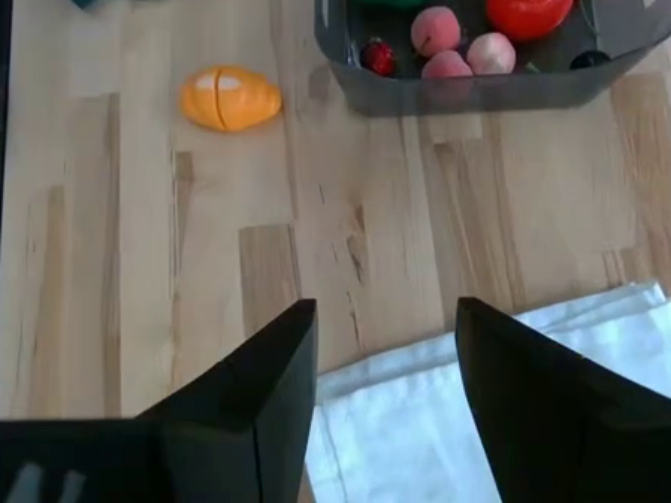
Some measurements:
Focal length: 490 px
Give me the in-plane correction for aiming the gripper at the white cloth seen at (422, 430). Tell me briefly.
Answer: 3.3 centimetres right and 15.2 centimetres down.
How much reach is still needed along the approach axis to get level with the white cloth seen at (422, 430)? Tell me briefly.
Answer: Approximately 13.1 centimetres.
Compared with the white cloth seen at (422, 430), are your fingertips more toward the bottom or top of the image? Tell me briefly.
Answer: The fingertips are nearer the top of the image than the white cloth seen at (422, 430).
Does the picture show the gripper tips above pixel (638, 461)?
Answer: Yes.
